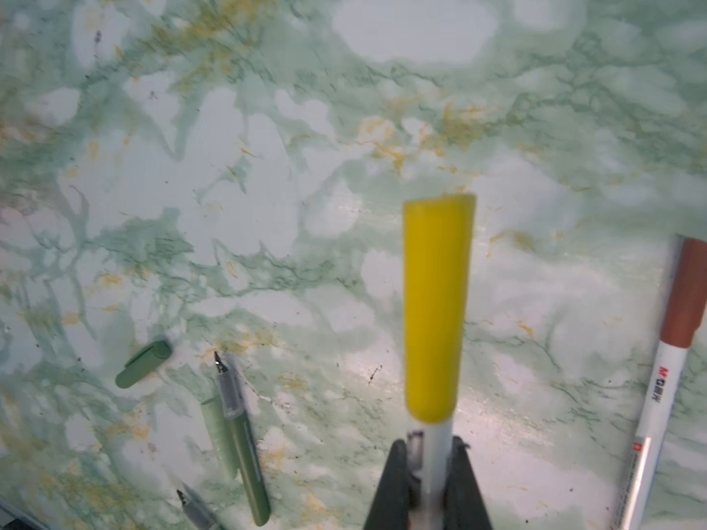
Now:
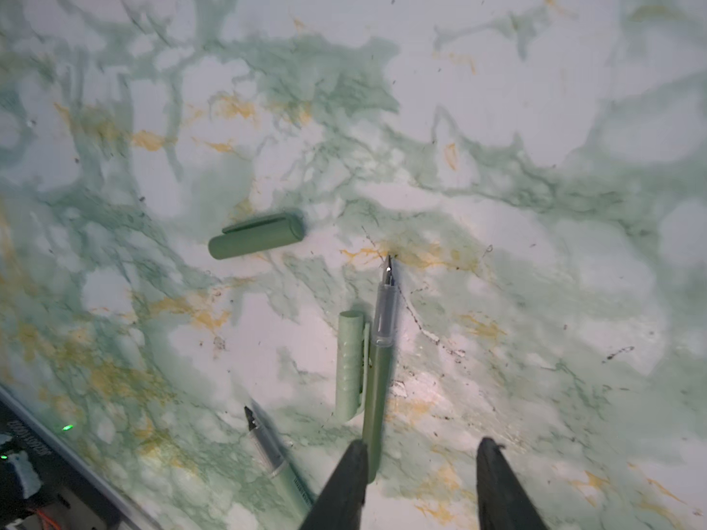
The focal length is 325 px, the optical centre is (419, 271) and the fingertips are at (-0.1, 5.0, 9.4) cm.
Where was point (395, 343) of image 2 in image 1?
[247, 411]
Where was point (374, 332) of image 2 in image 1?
[225, 409]
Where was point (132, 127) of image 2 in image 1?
[60, 312]
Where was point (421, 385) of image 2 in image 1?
[273, 437]
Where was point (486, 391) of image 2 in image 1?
[312, 428]
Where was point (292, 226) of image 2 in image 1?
[156, 350]
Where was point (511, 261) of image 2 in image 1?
[290, 329]
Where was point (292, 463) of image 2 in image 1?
[221, 524]
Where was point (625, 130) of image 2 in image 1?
[317, 217]
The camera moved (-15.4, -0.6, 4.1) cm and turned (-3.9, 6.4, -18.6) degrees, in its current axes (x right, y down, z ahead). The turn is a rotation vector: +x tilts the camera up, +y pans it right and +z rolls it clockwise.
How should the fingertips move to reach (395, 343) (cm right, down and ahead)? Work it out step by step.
Match in image 1: (247, 411)
Lens distortion: small
With the camera's turn undone = (247, 411) rotated by (3.9, -6.4, 18.6) degrees = (167, 325)
Shift in x = 167 − 395 = -228 px
Pixels from centre = 167 − 419 = -252 px
Depth = (focal length × move right − pixels from centre × move ahead) / shift = (325 × (-15.4) − (-252) × 4.1) / (-228) = (-5005 − (-1033.2)) / (-228) = -3971.8 / (-228) = 17.4 cm
Right of the camera ≈ -1.3 cm
Down from the camera ≈ 3.6 cm
Offset = (right, down, depth) − fingertips = (-1.3, 3.6, 17.4) − (-0.1, 5.0, 9.4) = (-1.2, -1.4, 8.0) cm
Between the fingers? no
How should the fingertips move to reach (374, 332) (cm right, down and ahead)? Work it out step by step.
Match in image 1: (225, 409)
Lens distortion: small
With the camera's turn undone = (225, 409) rotated by (3.9, -6.4, 18.6) degrees = (143, 316)
Shift in x = 143 − 374 = -231 px
Pixels from centre = 143 − 419 = -276 px
Depth = (focal length × move right − pixels from centre × move ahead) / shift = (325 × (-15.4) − (-276) × 4.1) / (-231) = (-5005 − (-1131.6)) / (-231) = -3873.4 / (-231) = 16.8 cm
Right of the camera ≈ -2.4 cm
Down from the camera ≈ 3.0 cm
Offset = (right, down, depth) − fingertips = (-2.4, 3.0, 16.8) − (-0.1, 5.0, 9.4) = (-2.3, -2.0, 7.4) cm
Between the fingers? no
